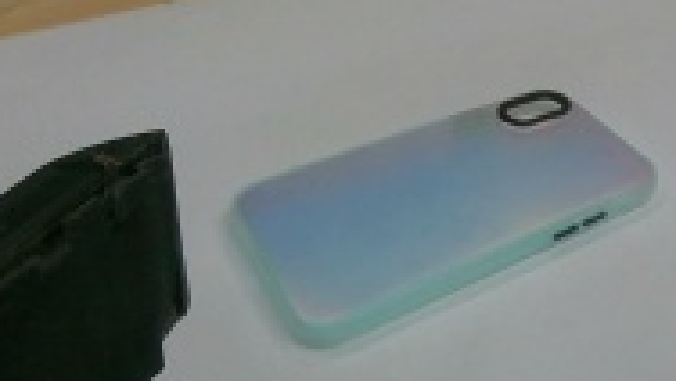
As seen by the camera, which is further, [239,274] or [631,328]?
[239,274]

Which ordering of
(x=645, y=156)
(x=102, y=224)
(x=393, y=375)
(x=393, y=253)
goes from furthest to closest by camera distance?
(x=645, y=156) > (x=393, y=253) > (x=393, y=375) > (x=102, y=224)

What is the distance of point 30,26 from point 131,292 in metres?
0.39

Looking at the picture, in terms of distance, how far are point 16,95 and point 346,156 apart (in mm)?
154

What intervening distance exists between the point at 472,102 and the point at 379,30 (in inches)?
2.97

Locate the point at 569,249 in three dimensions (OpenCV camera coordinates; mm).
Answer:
(82, 21, 268)

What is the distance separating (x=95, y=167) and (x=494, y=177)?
21.5cm

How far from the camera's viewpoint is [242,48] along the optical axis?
1.248ft

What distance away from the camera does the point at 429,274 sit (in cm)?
25.7

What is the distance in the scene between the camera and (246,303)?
264 millimetres

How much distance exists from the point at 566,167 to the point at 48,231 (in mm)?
238

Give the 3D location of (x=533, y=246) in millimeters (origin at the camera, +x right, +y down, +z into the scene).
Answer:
(68, 20, 266)

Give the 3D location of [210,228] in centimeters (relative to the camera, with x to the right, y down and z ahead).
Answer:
(-4.3, 1.3, 29.1)

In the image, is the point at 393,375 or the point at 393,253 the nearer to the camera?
the point at 393,375

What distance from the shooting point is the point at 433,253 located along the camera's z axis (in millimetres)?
261

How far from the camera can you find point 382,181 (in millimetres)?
288

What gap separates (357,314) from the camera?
0.818 ft

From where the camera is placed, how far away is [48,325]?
7.4 centimetres

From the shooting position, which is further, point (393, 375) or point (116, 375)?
point (393, 375)

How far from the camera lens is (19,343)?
7.1 cm

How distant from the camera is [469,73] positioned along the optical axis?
0.35 m

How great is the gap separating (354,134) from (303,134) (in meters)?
0.02

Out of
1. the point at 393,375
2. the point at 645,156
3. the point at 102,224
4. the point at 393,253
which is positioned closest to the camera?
the point at 102,224
